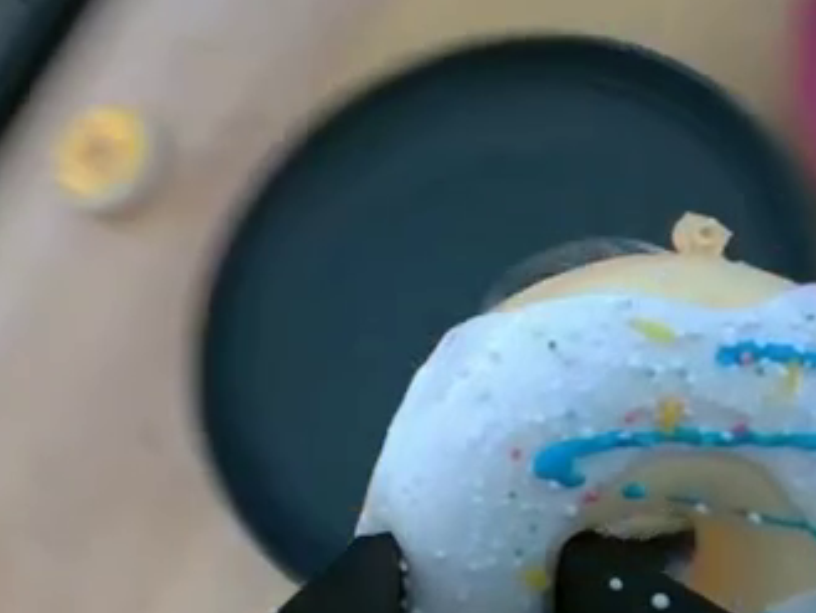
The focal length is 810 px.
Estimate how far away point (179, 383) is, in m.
0.311
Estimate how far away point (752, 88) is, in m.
0.261
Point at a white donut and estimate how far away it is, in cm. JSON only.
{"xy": [675, 390], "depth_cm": 9.3}
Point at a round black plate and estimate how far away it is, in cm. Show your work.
Location: (539, 142)
Opposite edges: (204, 413), (731, 101)
Size in the image = √((731 - 204)² + (413 - 101)²) = 612 px
Real size ≈ 19.1 cm
Distance = focal length × real size / size in the image = 810 × 19.1 / 612 = 25.3 cm
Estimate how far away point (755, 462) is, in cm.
9.7
